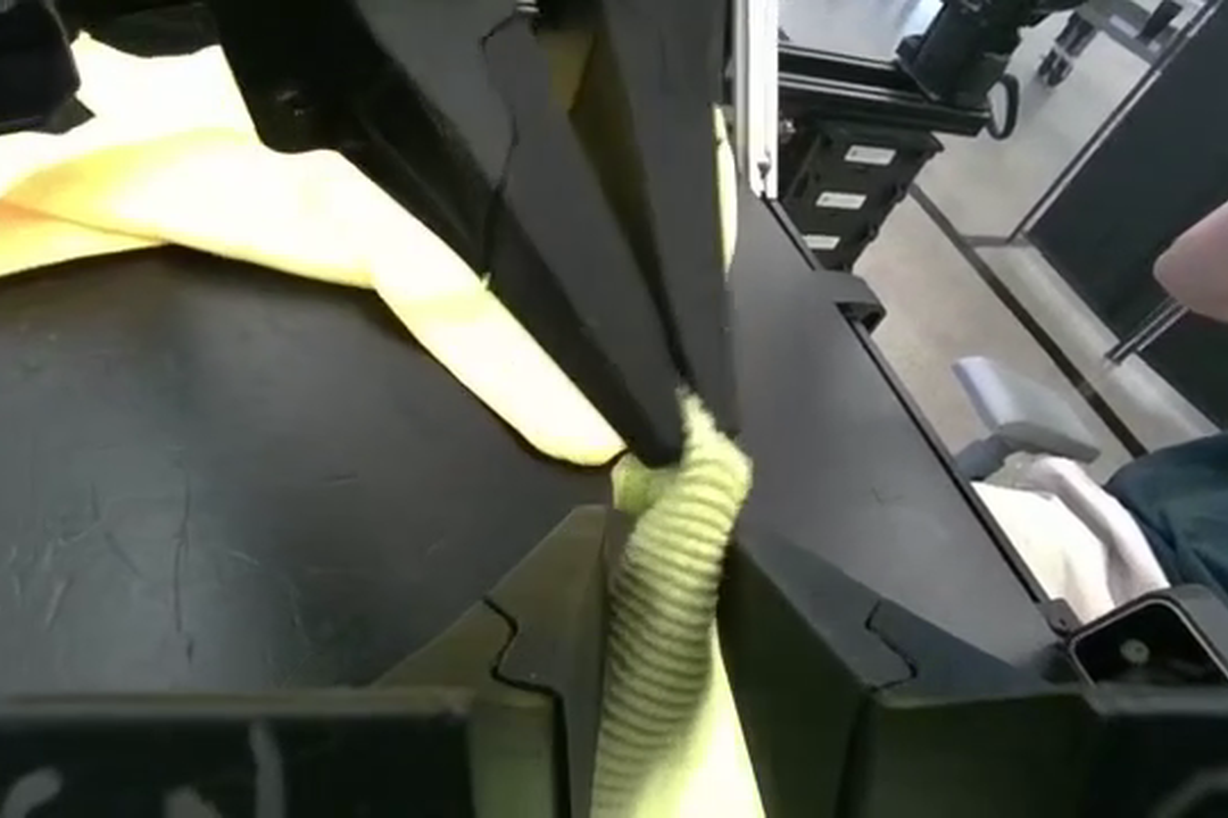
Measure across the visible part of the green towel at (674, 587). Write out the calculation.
Physical size ≈ 5.1 cm
Opposite edges: (663, 762), (687, 396)
Apparent size = sqrt((687 - 663)^2 + (762 - 396)^2) = 367 px
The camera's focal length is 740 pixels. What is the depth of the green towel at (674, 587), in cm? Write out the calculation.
Distance from the camera = focal length * physical size / apparent size = 740 * 5.1 / 367 = 10.3 cm
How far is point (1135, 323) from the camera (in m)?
2.137
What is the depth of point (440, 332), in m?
0.283
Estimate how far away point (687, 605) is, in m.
0.093
